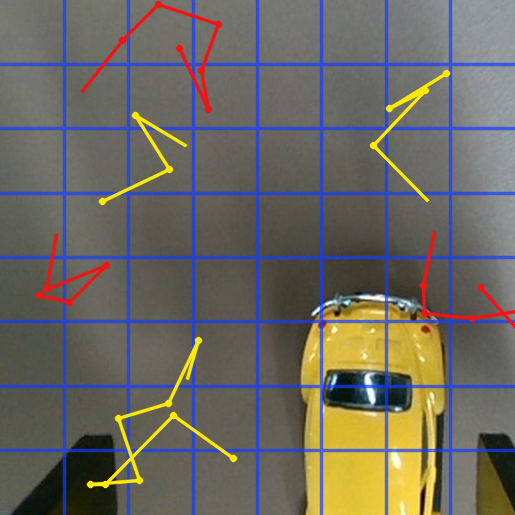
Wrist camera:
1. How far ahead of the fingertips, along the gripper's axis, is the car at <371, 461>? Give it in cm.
about 1.3 centimetres
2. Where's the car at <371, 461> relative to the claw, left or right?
right
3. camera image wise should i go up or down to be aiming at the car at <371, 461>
down
